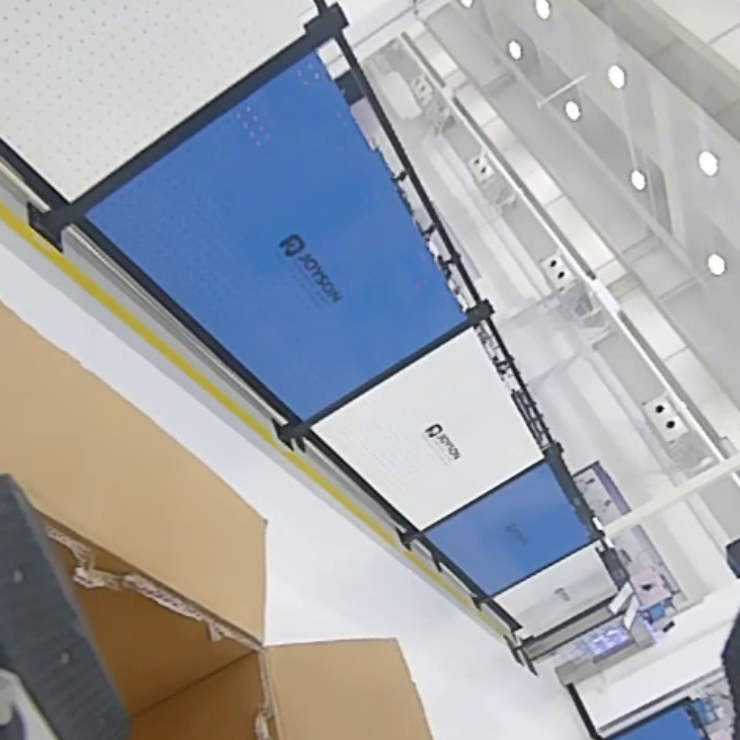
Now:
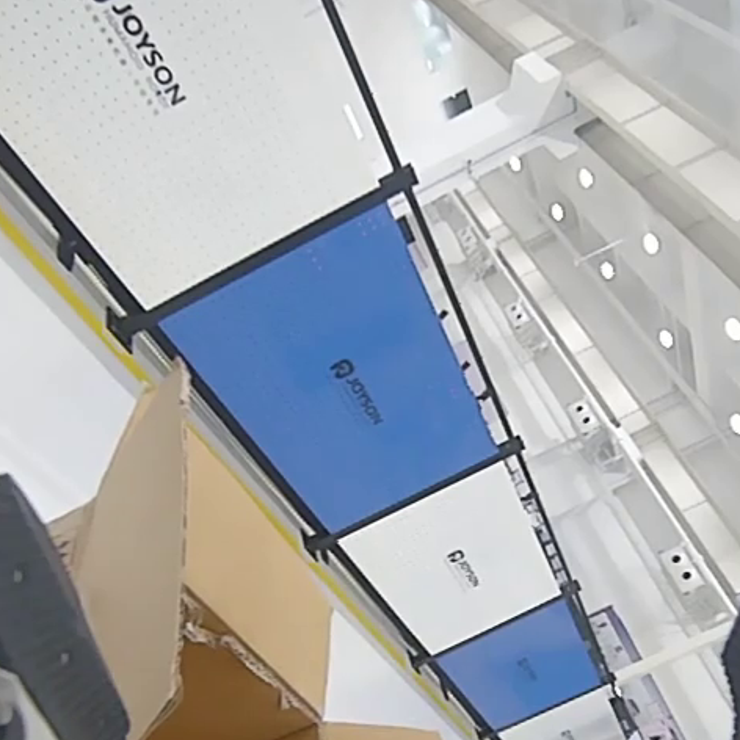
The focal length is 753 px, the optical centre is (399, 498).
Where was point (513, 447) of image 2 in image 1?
[482, 312]
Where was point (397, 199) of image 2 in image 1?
[329, 50]
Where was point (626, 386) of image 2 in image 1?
[599, 235]
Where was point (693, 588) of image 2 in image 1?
[678, 437]
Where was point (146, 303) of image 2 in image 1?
[69, 193]
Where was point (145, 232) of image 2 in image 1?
[53, 113]
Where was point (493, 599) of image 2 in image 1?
[476, 469]
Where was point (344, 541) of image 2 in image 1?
[318, 427]
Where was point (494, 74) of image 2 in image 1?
out of view
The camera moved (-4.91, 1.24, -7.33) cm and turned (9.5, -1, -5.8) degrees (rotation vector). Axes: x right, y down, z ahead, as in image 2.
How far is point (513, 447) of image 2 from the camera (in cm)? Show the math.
Same point in image 1: (482, 312)
Lens distortion: small
With the camera's turn undone = (482, 312) rotated by (-9.5, 1, 5.8) degrees = (505, 450)
Parallax in x = 505 − 513 = -8 px, too small to triangulate
Depth ≈ 370.2 cm
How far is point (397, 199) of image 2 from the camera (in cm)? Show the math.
Same point in image 1: (329, 50)
Lens distortion: too large to triangulate
Depth ≈ 263.2 cm
